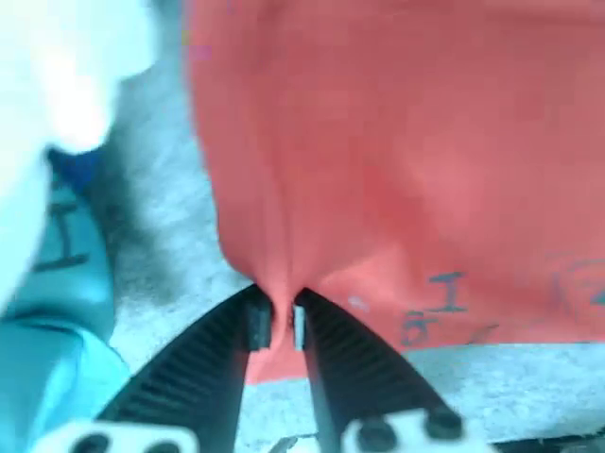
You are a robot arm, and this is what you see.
[request] i need the depth for the spot at (600, 398)
[A] 19 inches
[B] 5 inches
[C] 10 inches
[reply] [C] 10 inches
[request] Find the distance between the spot at (105, 206) and the camera.
[A] 3 inches
[B] 1 inch
[C] 2 inches
[D] 6 inches
[reply] [D] 6 inches
[request] Can you tell how far the spot at (489, 227) is from the camera?
[A] 2 inches
[B] 11 inches
[C] 4 inches
[D] 6 inches
[reply] [D] 6 inches
[request] What's the distance from my viewpoint to the spot at (555, 284)?
[A] 20 inches
[B] 7 inches
[C] 12 inches
[reply] [B] 7 inches
[request] Say which is nearer to the lens: the spot at (176, 243) or the spot at (601, 325).
[A] the spot at (601, 325)
[B] the spot at (176, 243)
[reply] [B] the spot at (176, 243)
